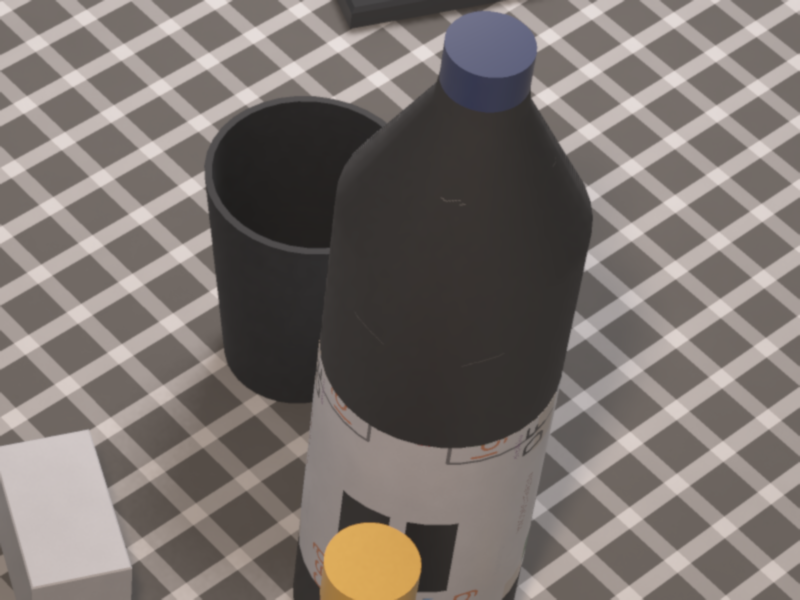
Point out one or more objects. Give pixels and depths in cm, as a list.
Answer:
- bottle (447, 322): 98.7 cm

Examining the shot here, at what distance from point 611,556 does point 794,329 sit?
15.3cm

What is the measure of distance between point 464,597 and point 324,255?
0.144 meters

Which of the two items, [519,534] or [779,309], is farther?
[779,309]

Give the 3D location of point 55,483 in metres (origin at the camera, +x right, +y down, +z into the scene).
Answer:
(-0.133, 0.071, 1.146)

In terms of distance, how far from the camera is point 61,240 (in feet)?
4.230

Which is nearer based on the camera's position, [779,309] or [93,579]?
[93,579]

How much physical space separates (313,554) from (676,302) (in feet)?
0.814

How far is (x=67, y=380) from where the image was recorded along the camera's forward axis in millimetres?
1240

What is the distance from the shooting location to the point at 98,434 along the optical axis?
122.3 cm

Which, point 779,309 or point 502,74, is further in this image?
point 779,309

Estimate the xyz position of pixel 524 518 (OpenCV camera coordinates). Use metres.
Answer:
(0.046, 0.082, 1.107)

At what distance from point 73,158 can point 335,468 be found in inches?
11.79

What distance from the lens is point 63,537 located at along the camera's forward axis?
1.130 meters

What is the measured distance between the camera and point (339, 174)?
1227 millimetres

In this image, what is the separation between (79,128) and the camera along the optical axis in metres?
1.333

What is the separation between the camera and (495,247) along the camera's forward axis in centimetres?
97.4

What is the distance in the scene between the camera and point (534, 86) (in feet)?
4.513
